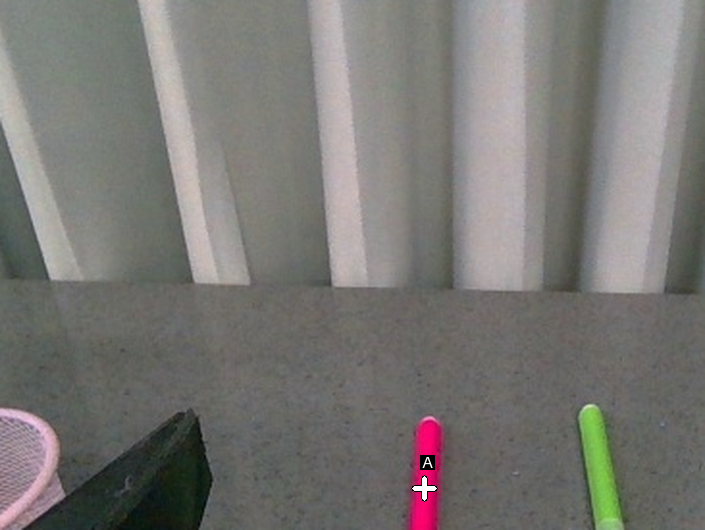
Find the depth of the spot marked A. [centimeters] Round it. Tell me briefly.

43 cm, roughly.

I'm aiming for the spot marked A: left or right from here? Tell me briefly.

From what I can see, left.

